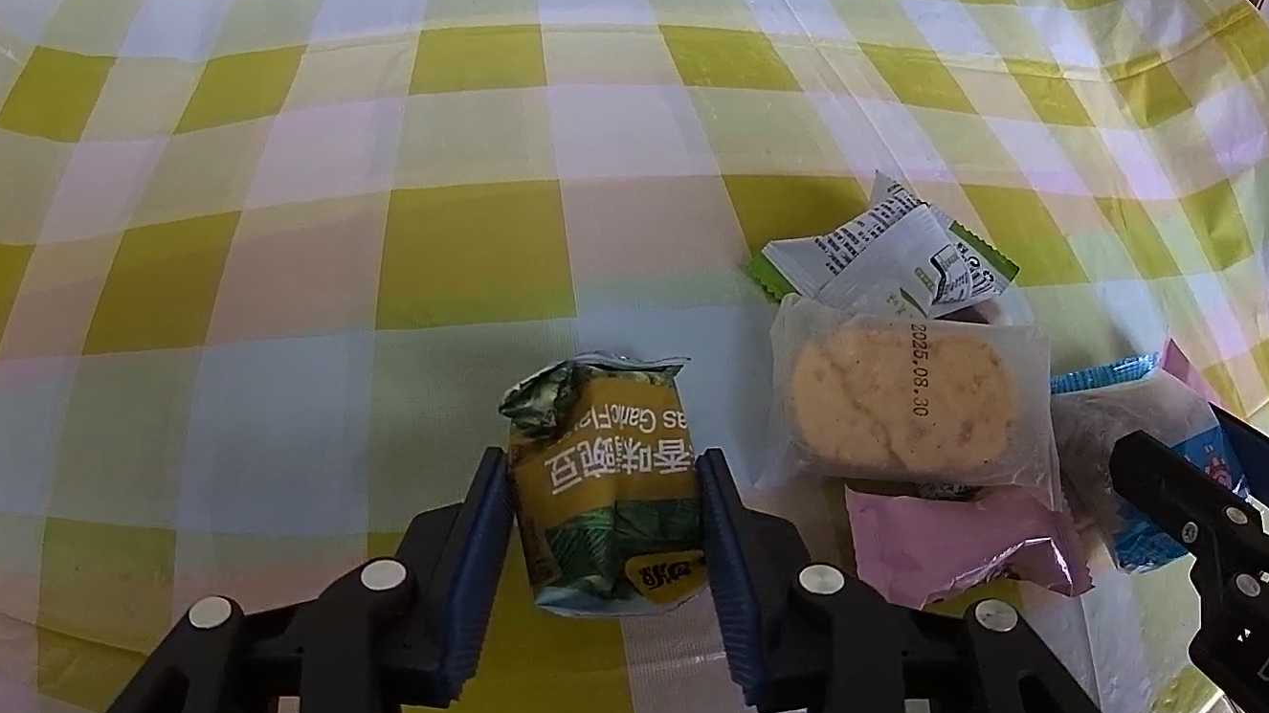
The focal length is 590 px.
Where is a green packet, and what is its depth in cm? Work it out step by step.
Position in the image: (600, 451)
Endpoints: (516, 492), (694, 476)
Size in the image = sqrt((694 - 516)^2 + (492 - 476)^2) = 179 px
True size ≈ 3.3 cm
Distance = focal length * true size / size in the image = 590 * 3.3 / 179 = 10.9 cm
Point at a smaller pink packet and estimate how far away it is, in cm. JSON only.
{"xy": [919, 550], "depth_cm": 10.9}
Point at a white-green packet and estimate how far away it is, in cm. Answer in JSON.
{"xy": [898, 260], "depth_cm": 14.7}
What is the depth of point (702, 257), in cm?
17.7
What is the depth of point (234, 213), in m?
0.17
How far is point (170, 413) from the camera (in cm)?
13.3
